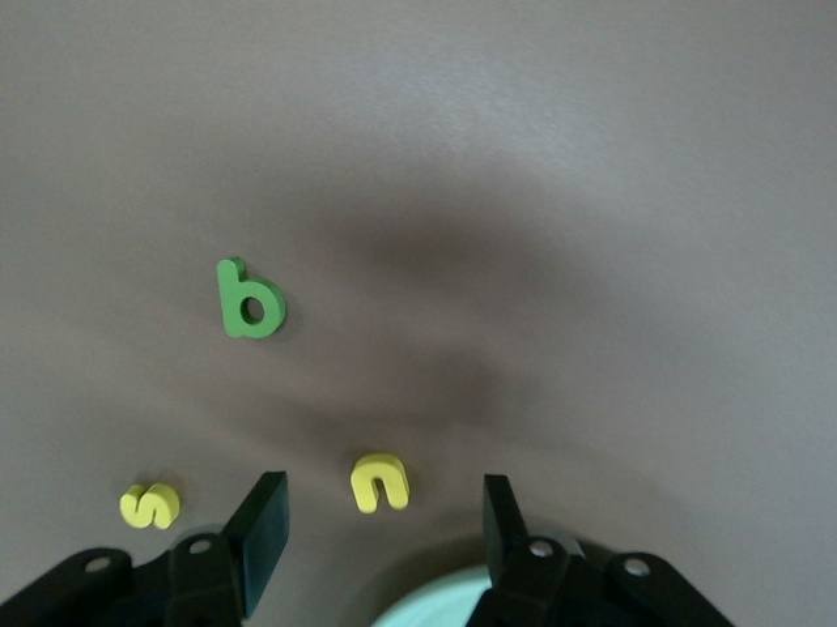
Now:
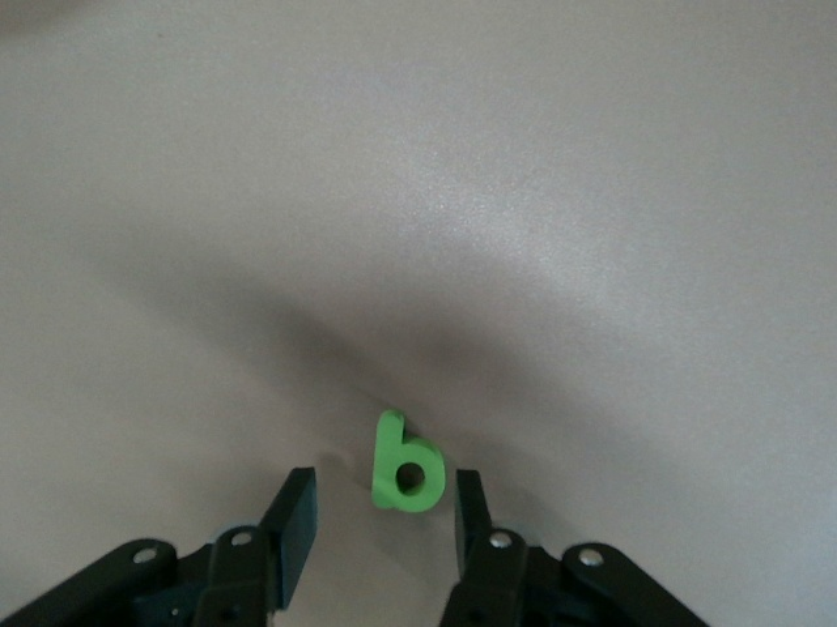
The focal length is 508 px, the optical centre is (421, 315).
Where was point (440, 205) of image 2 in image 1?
[234, 66]
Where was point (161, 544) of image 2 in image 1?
on the gripper
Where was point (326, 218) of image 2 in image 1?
[140, 92]
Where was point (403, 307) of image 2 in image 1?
[222, 165]
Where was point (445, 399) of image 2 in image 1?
[272, 241]
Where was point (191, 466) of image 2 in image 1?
[84, 323]
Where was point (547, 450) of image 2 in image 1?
[363, 275]
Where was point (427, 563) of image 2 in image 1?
[284, 380]
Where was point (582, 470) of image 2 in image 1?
[396, 290]
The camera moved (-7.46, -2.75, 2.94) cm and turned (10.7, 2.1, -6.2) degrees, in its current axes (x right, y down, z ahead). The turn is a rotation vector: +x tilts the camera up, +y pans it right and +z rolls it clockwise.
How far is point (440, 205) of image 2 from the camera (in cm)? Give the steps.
Match in image 1: (234, 66)
Lens distortion: small
Corrected for the turn = (234, 66) rotated by (-10.7, -2.1, 6.2) degrees = (249, 154)
Disparity in x = 249 - 440 = -191 px
Pixels from centre = 249 - 421 = -172 px
Depth = (focal length * move right - pixels from centre * move ahead) / disparity = (508 * (-7.46) - (-172) * 2.94) / (-191) = (-3789.68 - (-505.68)) / (-191) = -3284 / (-191) = 17.2 cm
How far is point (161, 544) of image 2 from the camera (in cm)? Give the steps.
Match in image 1: it moves with the camera, so can't triangulate
Depth by eye ~ 11.0 cm
